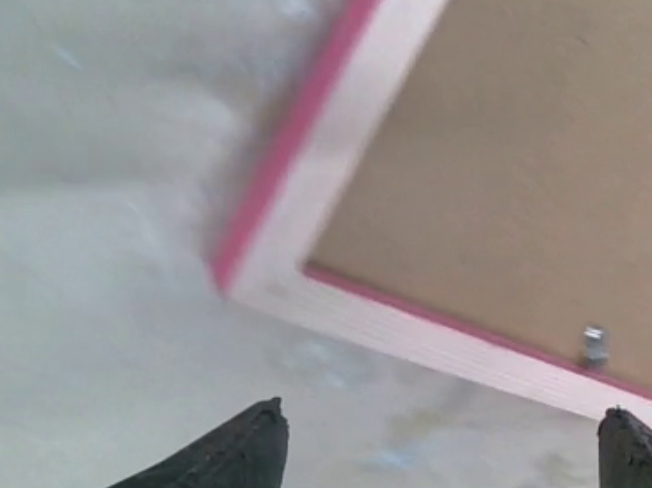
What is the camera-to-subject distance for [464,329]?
0.23 metres

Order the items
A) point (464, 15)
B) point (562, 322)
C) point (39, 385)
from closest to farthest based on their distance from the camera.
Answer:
point (464, 15), point (39, 385), point (562, 322)

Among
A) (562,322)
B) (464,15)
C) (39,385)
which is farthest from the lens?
(562,322)

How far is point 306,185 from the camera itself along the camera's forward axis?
0.20m

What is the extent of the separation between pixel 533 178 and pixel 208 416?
119 millimetres

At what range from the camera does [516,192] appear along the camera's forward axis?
0.22 meters

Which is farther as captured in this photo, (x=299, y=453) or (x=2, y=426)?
(x=299, y=453)

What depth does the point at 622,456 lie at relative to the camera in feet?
0.37

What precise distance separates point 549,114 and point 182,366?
0.12m

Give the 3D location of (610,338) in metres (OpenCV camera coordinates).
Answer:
(0.100, 0.033, 0.255)

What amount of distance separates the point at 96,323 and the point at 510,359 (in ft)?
0.40

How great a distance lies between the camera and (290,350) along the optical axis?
0.23 m

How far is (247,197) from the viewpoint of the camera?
20.8cm

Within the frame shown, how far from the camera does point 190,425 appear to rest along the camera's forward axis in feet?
0.76

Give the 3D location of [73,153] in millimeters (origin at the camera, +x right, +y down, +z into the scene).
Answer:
(-56, -20, 192)

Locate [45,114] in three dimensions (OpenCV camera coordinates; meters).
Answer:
(-0.061, -0.028, 0.187)

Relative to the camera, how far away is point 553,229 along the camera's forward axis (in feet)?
0.75

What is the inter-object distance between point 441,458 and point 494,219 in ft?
0.32

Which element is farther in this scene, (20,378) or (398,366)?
(398,366)

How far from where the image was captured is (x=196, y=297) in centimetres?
21.6

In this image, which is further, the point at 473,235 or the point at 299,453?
the point at 299,453

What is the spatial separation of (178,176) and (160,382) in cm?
6.1

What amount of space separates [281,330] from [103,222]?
2.27 inches
